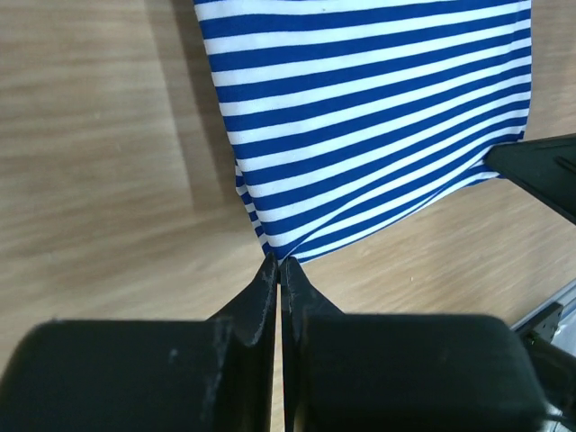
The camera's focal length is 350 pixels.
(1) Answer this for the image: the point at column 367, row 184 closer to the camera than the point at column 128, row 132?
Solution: No.
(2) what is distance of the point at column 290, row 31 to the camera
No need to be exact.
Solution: 129 millimetres.
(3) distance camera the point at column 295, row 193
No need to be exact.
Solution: 145 millimetres.
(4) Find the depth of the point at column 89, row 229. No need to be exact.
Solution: 131 millimetres.
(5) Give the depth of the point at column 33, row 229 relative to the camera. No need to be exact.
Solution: 122 millimetres.
